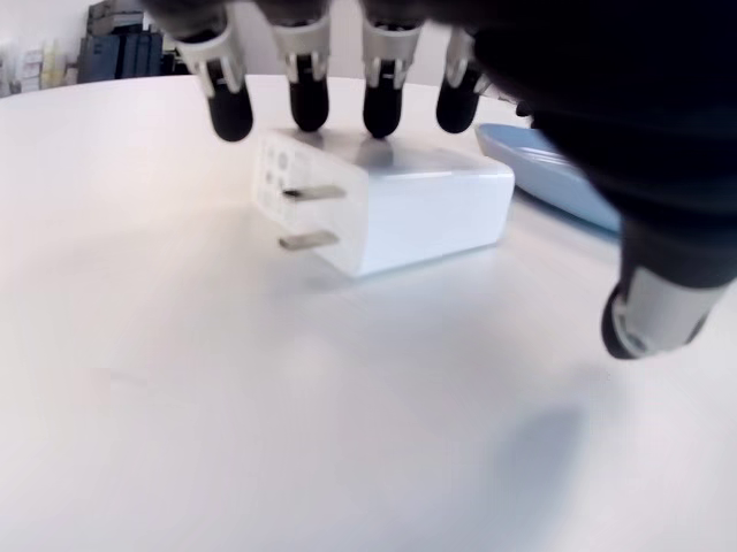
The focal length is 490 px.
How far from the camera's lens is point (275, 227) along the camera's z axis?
15.7cm

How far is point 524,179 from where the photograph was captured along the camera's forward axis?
22.6 centimetres

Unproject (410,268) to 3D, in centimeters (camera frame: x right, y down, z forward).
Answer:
(1.3, -0.3, 14.6)

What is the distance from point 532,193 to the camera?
0.230 metres

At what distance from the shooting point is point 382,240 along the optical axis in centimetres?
13.1

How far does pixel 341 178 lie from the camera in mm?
127

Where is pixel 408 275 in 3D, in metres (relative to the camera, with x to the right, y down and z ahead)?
(0.012, -0.001, 0.141)

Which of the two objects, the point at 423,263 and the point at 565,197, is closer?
the point at 423,263

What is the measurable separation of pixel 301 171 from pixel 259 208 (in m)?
0.031

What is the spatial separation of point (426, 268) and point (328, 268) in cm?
3.1

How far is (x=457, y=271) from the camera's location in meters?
0.149

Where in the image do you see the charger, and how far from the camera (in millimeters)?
(387, 204), 126 millimeters

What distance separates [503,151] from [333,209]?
0.133 m

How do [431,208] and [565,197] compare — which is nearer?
[431,208]

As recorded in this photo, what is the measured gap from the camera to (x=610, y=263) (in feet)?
0.603

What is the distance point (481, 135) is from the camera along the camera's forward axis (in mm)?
248
